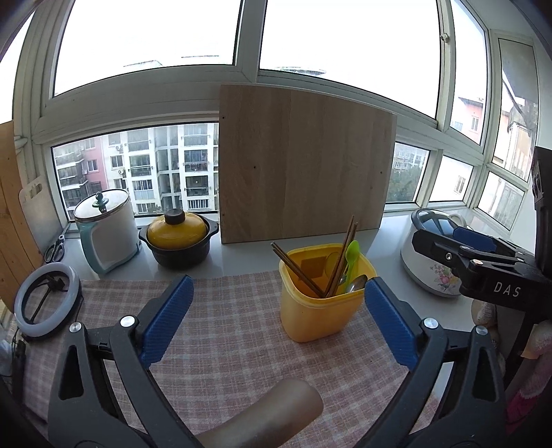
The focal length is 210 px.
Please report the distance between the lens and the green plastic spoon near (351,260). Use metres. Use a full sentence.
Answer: The green plastic spoon near (351,260) lies at roughly 0.331 m from the camera.
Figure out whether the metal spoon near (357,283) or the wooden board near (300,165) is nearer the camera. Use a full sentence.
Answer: Comparing how far the wooden board near (300,165) and the metal spoon near (357,283) are from the camera, the nearer is the metal spoon.
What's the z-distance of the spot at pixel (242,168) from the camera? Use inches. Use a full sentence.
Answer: The distance between the lens and the spot at pixel (242,168) is 19.5 in.
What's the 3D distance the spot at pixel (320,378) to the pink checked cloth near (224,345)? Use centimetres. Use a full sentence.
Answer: Between the spot at pixel (320,378) and the pink checked cloth near (224,345), the distance is 16.9 cm.
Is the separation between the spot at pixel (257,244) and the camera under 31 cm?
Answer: no
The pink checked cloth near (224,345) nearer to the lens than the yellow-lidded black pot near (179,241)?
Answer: yes
